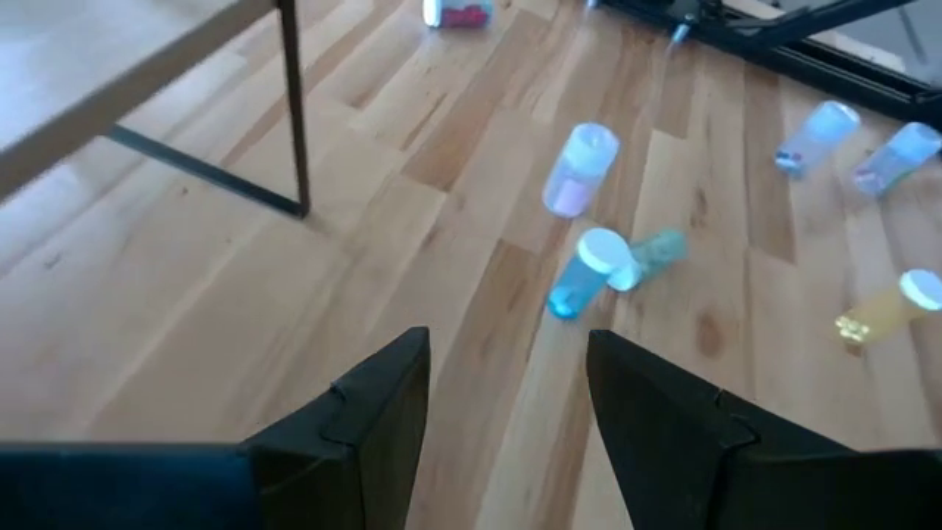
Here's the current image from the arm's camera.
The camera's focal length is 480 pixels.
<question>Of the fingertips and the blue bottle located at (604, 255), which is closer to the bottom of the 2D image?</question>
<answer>the fingertips</answer>
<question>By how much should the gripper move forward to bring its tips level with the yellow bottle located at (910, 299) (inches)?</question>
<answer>6.8 inches</answer>
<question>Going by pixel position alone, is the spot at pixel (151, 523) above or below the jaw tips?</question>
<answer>below</answer>
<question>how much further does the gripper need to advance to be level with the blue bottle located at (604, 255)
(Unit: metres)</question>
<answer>0.142 metres</answer>
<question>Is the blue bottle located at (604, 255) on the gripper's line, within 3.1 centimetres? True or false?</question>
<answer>false</answer>
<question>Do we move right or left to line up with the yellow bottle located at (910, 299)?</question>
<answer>right</answer>
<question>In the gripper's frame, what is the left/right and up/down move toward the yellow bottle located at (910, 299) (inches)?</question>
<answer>right: 10.2 inches, then down: 2.5 inches</answer>
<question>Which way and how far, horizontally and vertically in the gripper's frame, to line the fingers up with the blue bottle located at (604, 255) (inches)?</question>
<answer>right: 2.3 inches, then down: 0.9 inches</answer>
